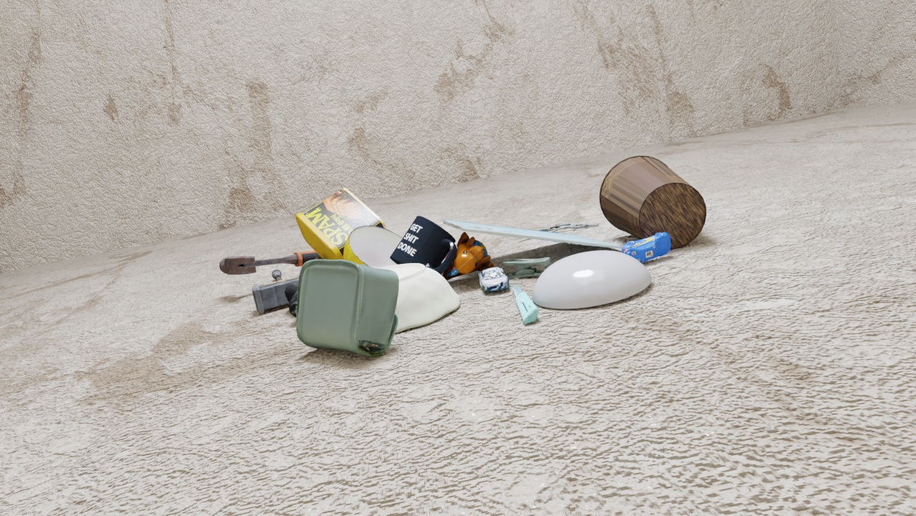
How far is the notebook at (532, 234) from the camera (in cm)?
107.4
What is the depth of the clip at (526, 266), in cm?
96.9
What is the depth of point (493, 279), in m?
0.929
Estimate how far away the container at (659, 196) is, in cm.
103.2
